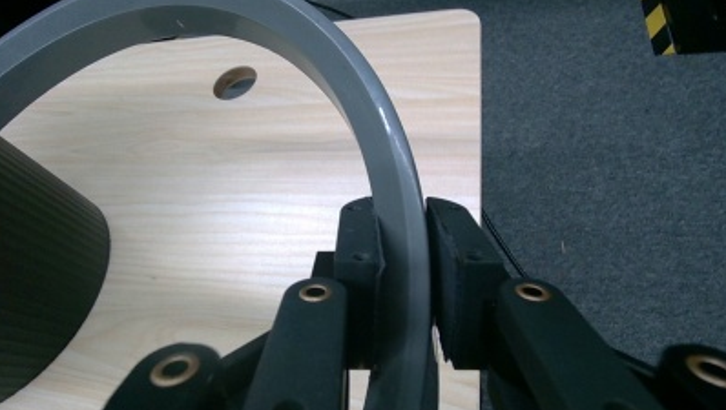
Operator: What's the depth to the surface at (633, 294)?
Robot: Somewhere near 81.0 cm.
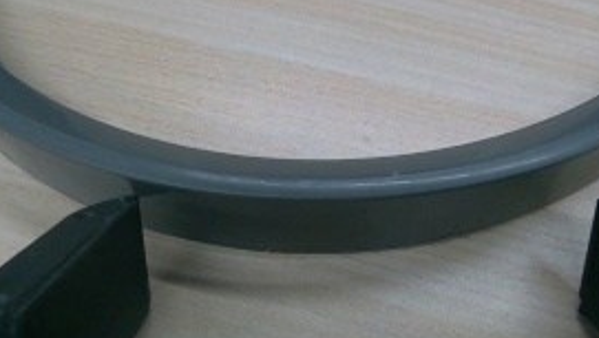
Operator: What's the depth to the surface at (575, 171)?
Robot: Somewhere near 8.7 cm.
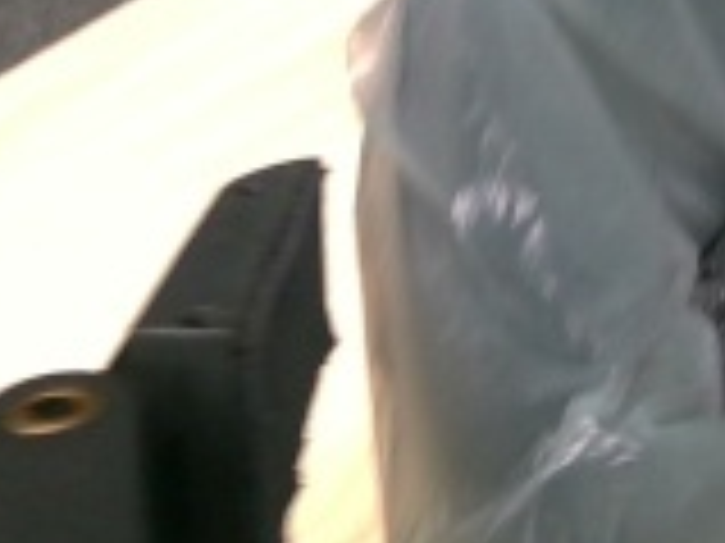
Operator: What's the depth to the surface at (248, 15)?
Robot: Somewhere near 43.8 cm.
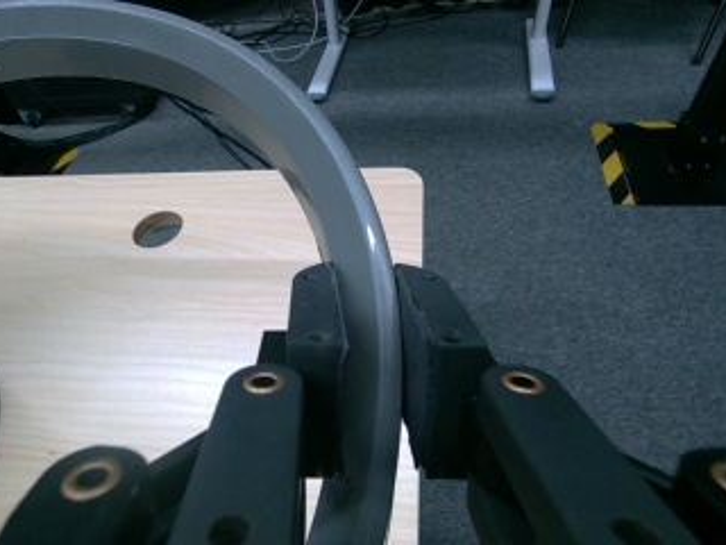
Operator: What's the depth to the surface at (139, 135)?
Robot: Somewhere near 169.9 cm.
